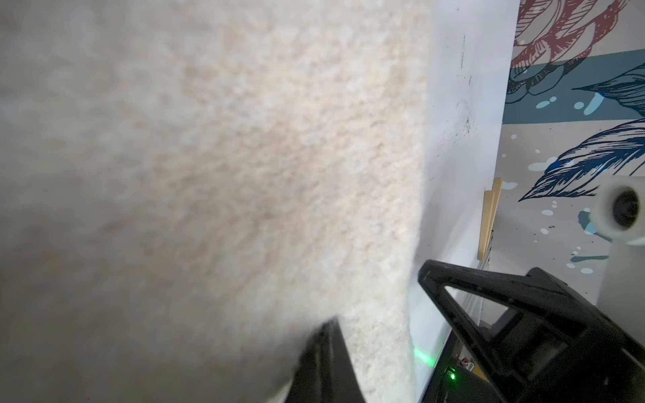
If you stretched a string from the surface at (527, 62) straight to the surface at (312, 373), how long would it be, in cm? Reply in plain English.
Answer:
Between the surface at (527, 62) and the surface at (312, 373), the distance is 52.3 cm.
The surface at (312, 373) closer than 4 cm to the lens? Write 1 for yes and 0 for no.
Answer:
0
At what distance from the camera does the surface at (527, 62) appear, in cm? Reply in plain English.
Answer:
The z-distance from the camera to the surface at (527, 62) is 37.0 cm.
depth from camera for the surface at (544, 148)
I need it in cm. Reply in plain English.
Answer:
The surface at (544, 148) has a depth from the camera of 39.5 cm.
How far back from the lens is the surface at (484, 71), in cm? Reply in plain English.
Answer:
Measured from the camera, the surface at (484, 71) is 22.8 cm away.
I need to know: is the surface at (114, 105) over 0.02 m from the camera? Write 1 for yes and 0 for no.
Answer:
1
